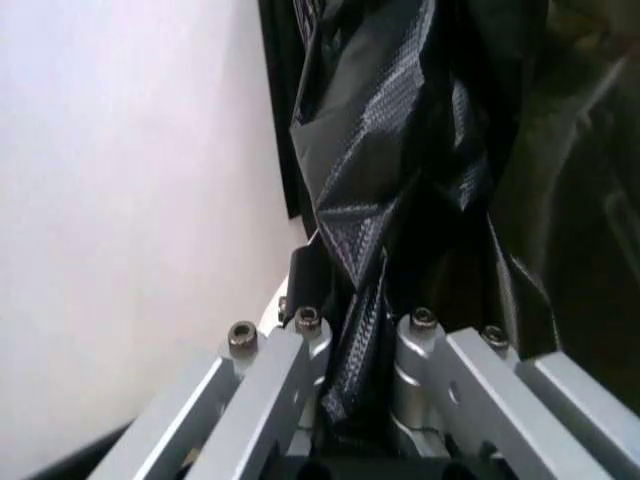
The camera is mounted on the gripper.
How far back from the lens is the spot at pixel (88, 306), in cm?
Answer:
38.8 centimetres
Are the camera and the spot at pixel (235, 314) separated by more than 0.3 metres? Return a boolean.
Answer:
true
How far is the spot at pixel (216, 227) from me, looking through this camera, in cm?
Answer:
42.5 centimetres
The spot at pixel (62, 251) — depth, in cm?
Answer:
35.9 centimetres
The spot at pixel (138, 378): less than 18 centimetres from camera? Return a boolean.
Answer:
false
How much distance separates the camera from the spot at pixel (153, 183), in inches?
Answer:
14.8 inches
